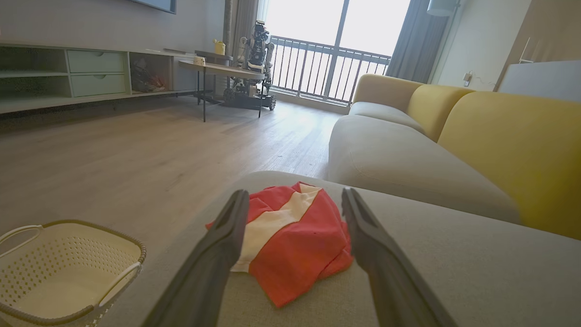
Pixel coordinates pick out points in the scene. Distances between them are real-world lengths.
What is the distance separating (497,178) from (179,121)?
2.129 metres

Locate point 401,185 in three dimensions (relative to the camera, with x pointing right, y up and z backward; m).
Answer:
(0.341, -0.070, -0.730)

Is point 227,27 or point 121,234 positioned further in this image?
point 227,27

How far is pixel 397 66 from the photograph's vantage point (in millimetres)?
3211

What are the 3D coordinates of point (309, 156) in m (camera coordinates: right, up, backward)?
(0.134, 0.054, -1.742)

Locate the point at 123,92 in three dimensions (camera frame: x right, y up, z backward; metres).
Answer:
(-1.281, 0.547, -1.785)

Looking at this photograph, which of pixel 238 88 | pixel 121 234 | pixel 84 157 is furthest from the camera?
pixel 238 88

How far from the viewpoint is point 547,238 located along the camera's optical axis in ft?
1.441

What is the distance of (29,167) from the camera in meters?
1.051

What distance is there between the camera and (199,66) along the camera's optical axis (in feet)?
6.335

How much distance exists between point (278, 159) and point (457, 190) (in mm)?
1063

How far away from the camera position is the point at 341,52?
3.466 m

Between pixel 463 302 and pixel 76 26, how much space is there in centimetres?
232.4

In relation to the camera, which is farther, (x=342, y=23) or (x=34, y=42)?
(x=342, y=23)

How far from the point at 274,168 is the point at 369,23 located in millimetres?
2942

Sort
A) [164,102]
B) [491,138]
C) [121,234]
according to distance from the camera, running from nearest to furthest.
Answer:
[121,234] < [491,138] < [164,102]

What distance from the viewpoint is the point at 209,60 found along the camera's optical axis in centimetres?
264.4

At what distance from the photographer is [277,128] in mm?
2262

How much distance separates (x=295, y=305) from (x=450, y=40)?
11.019ft

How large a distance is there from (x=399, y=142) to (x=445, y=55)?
231.9 centimetres

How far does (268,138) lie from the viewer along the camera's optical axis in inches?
77.61

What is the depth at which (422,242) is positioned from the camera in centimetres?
37.7

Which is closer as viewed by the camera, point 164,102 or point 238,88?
point 164,102
